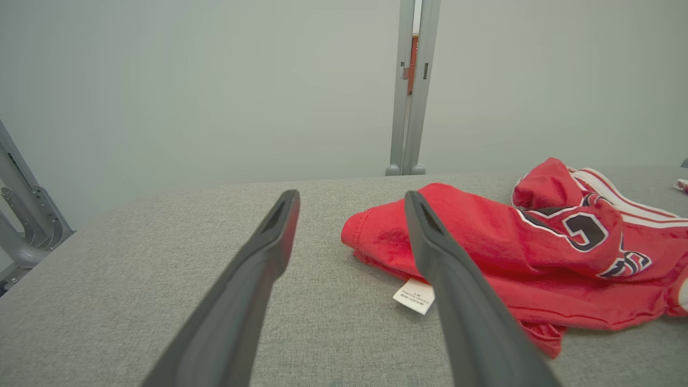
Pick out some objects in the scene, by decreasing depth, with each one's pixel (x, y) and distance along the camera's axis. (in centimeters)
- grey metal frame: [400, 67], 61.2 cm
- grey metal frame: [422, 55], 59.4 cm
- red jersey: [570, 250], 20.3 cm

